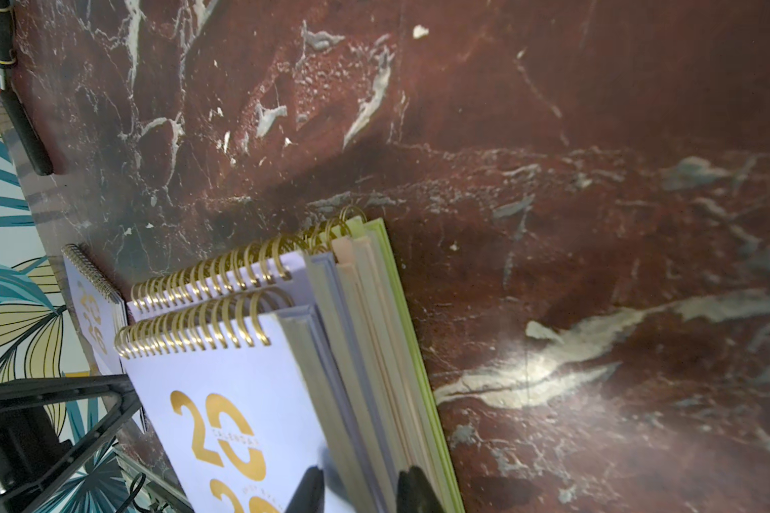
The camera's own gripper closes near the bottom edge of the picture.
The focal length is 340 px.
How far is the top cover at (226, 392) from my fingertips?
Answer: About 5.7 cm straight-line.
